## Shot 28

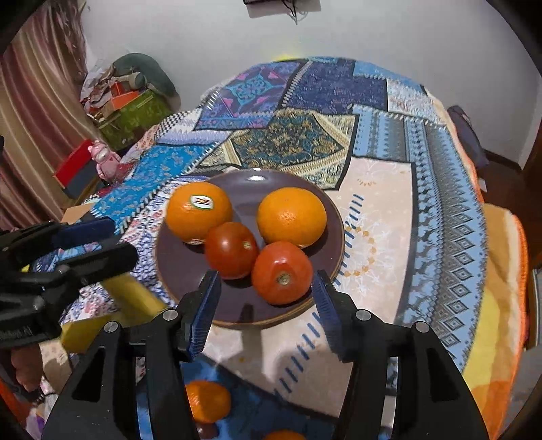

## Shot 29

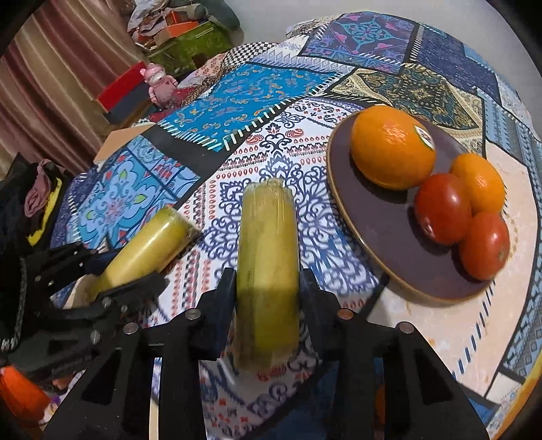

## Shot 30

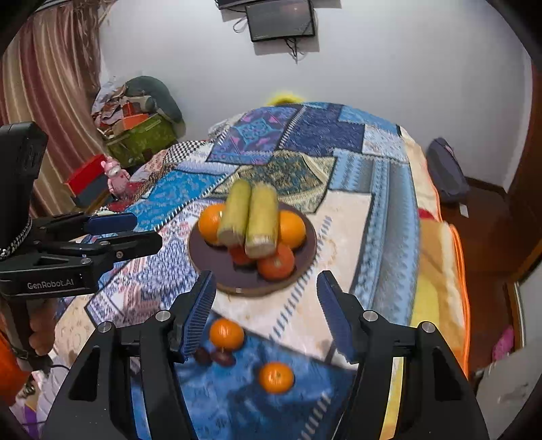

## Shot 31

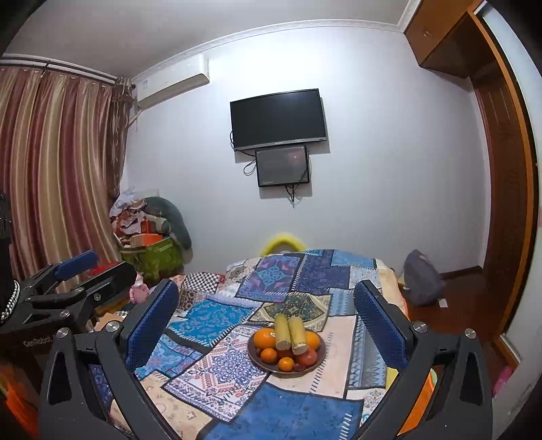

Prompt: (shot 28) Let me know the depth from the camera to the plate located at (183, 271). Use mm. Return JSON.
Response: {"answer_mm": 192}

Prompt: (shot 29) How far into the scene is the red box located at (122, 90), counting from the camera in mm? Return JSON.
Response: {"answer_mm": 607}

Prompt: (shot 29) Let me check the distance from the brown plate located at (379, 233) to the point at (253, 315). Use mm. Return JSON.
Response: {"answer_mm": 94}

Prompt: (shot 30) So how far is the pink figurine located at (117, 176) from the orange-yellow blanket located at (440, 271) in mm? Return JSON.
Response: {"answer_mm": 1229}

